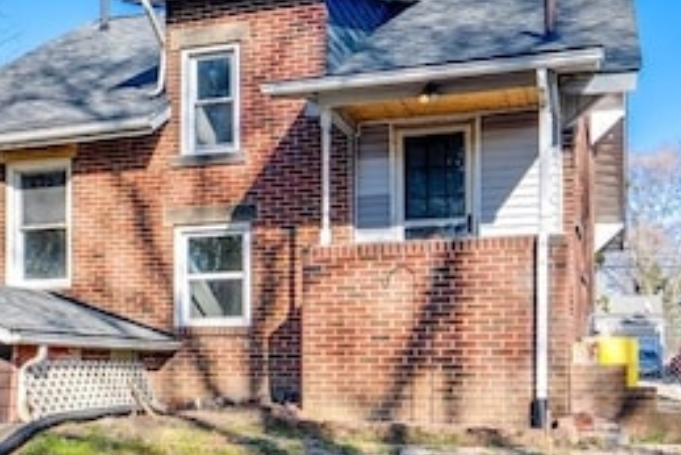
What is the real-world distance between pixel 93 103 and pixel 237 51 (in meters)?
2.40

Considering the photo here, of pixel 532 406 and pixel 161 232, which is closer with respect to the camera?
pixel 532 406

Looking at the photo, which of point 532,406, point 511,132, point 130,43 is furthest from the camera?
point 130,43

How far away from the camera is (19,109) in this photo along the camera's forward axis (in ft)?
45.0

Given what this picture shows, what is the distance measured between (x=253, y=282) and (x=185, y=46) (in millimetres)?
3256

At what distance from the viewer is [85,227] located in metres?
12.8

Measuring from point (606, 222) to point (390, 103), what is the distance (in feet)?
27.5

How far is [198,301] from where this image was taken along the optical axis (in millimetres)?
12311

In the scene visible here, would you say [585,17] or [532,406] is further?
[585,17]

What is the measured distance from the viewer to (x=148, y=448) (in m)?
7.92

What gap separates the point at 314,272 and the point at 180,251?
2.53 m

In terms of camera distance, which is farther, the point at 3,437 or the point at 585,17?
the point at 585,17

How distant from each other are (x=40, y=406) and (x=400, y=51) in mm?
5676

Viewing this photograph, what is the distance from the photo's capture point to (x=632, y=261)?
4759cm

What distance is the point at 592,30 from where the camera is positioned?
11.1 m

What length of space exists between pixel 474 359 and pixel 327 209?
251cm

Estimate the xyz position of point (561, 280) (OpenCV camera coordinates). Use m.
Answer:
(2.21, 0.54, 9.93)

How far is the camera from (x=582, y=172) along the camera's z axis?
1425 centimetres

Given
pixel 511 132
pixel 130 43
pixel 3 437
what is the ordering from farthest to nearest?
pixel 130 43 > pixel 511 132 > pixel 3 437

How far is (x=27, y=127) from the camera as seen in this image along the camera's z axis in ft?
41.9

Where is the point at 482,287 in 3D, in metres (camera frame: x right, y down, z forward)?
(1.42, 0.62, 9.91)

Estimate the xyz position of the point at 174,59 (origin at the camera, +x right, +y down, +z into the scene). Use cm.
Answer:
(-218, -220, 1268)

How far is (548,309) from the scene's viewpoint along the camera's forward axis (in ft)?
31.5
